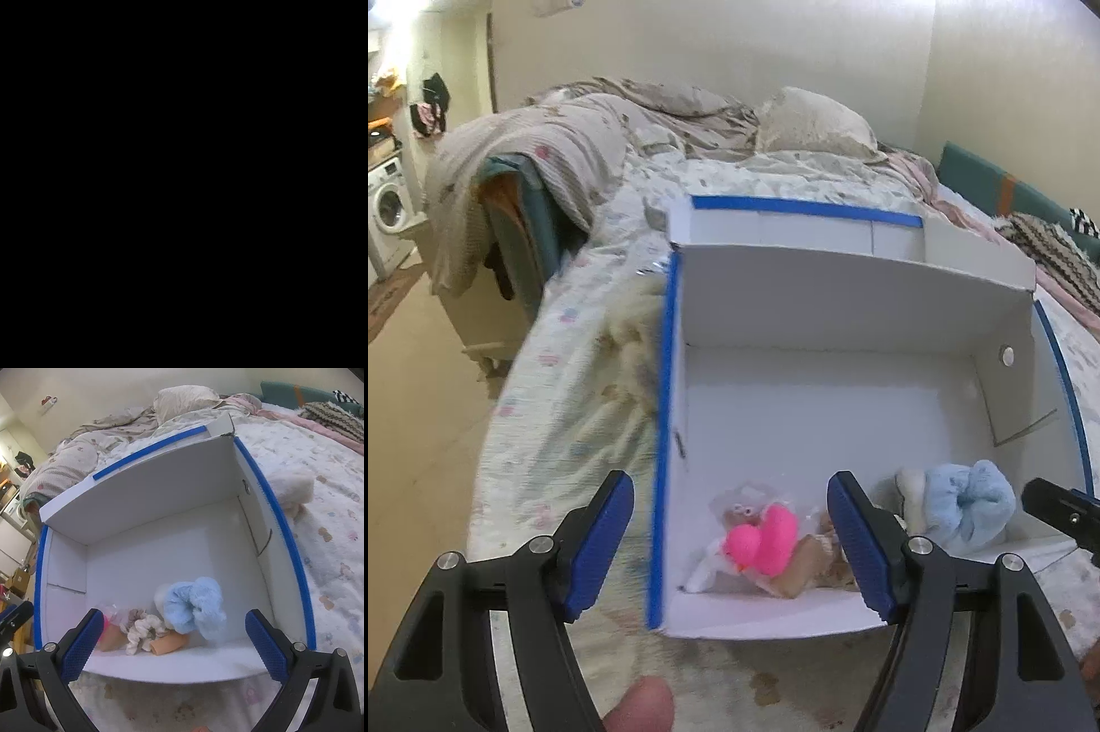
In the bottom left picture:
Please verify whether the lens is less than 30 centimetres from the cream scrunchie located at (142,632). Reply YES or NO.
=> YES
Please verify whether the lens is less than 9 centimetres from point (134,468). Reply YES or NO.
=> NO
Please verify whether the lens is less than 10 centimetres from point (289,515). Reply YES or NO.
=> NO
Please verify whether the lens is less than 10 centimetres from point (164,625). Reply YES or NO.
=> NO
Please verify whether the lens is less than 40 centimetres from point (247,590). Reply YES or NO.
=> YES
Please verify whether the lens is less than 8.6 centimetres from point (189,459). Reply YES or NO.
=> NO
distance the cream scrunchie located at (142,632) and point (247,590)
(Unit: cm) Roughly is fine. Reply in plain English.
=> Just about 15 centimetres.
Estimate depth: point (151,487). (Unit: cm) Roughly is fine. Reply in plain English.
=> Roughly 23 centimetres.
